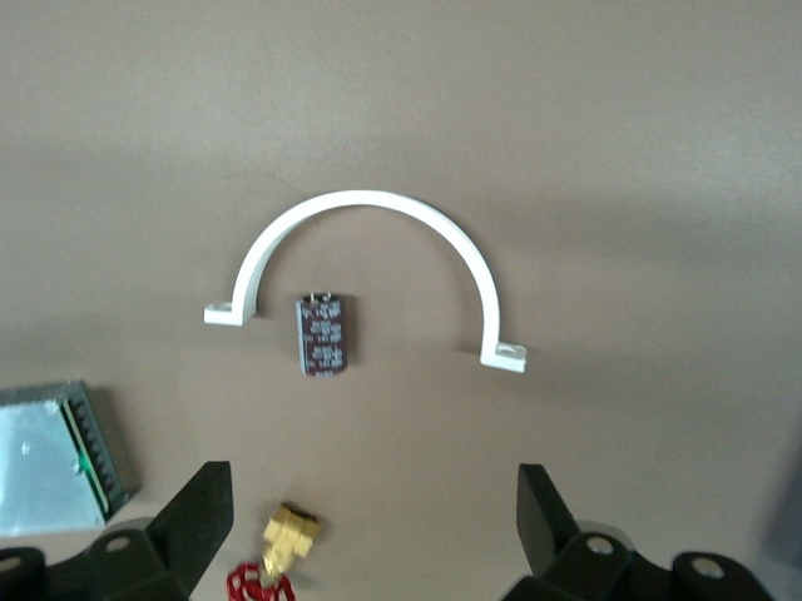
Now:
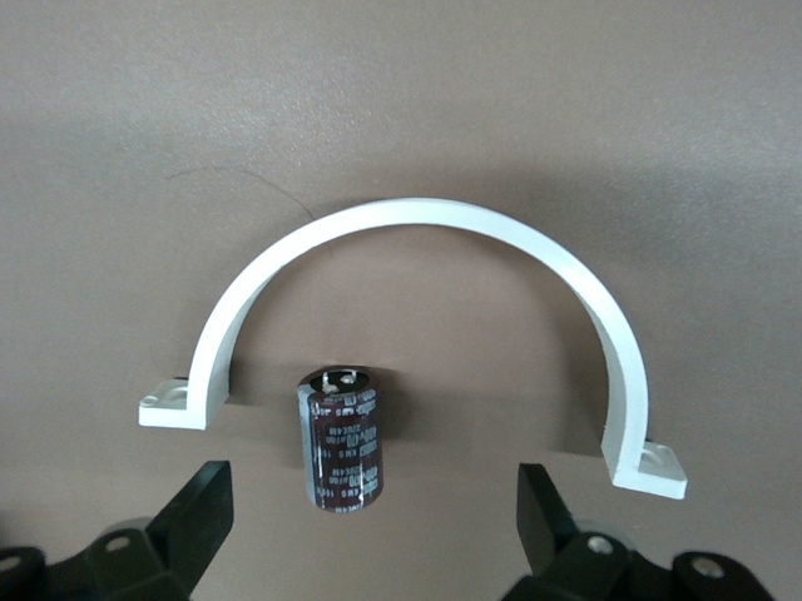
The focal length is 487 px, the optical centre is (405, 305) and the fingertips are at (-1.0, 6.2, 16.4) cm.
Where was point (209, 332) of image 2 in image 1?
[245, 268]
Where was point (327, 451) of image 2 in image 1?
[311, 336]
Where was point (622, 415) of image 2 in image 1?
[483, 321]
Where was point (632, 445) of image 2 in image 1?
[490, 338]
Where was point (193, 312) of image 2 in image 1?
[235, 257]
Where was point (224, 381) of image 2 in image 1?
[253, 299]
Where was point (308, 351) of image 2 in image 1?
[304, 283]
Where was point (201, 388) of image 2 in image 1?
[240, 299]
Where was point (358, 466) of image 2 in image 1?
[329, 346]
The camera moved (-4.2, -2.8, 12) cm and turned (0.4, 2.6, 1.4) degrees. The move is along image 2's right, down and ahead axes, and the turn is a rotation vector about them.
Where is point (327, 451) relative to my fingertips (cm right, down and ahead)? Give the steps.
Same point in image 1: (311, 336)
Lens distortion: small
With the camera's turn undone = (311, 336) rotated by (-0.4, -2.6, -1.4) degrees = (289, 342)
Parallax in y = 342 - 451 = -109 px
Pixels from centre = 342 - 305 = 37 px
Depth = (focal length × move down - pixels from centre × move ahead) / parallax = (487 × (-2.8) - 37 × 12) / (-109) = (-1363.6 - 444) / (-109) = -1807.6 / (-109) = 16.6 cm
Right of the camera = (x - centre x) × depth / focal length = (327 - 405) × 16.6 / 487 = -2.7 cm
Down from the camera = (y - centre y) × depth / focal length = (451 - 305) × 16.6 / 487 = 5.0 cm
From the fingertips = (right, down, depth) - fingertips = (-2.7, 5.0, 16.6) - (-1.0, 6.2, 16.4) = (-1.7, -1.2, 0.2) cm
Is that point where the fingertips would close? maybe
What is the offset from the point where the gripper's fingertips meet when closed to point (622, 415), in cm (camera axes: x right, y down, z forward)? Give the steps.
Same point in image 1: (483, 321)
Lens distortion: small
With the camera's turn undone = (483, 321) rotated by (-0.4, -2.6, -1.4) degrees = (461, 323)
Parallax in x = 461 - 622 = -161 px
Pixels from centre = 461 - 405 = 56 px
Depth = (focal length × move right - pixels from centre × move ahead) / parallax = (487 × (-4.2) - 56 × 12) / (-161) = (-2045.4 - 672) / (-161) = -2717.4 / (-161) = 16.9 cm
Right of the camera = (x - centre x) × depth / focal length = (622 - 405) × 16.9 / 487 = 7.5 cm
Down from the camera = (y - centre y) × depth / focal length = (415 - 305) × 16.9 / 487 = 3.8 cm
From the fingertips = (right, down, depth) - fingertips = (7.5, 3.8, 16.9) - (-1.0, 6.2, 16.4) = (8.5, -2.4, 0.5) cm
Is that point where the fingertips would close? no
